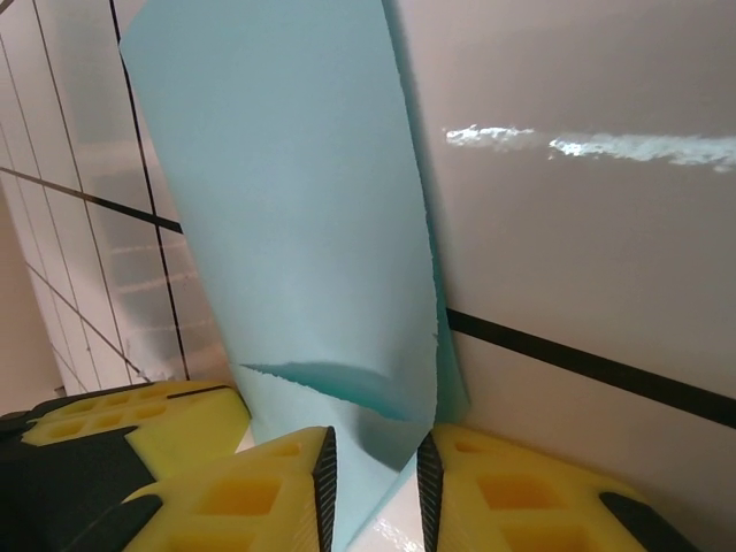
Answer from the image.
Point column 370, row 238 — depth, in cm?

9.4 cm

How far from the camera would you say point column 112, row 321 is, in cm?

27.7 cm

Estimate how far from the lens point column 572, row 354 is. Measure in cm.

7.0 cm

